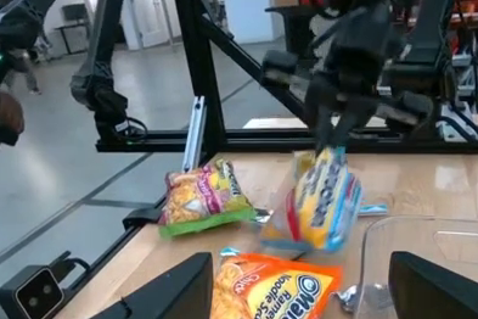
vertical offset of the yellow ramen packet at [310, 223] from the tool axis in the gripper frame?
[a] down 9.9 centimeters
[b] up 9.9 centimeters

a

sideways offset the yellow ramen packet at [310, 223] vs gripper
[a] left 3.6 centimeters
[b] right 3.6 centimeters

b

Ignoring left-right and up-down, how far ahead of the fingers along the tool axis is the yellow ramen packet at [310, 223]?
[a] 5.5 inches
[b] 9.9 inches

b

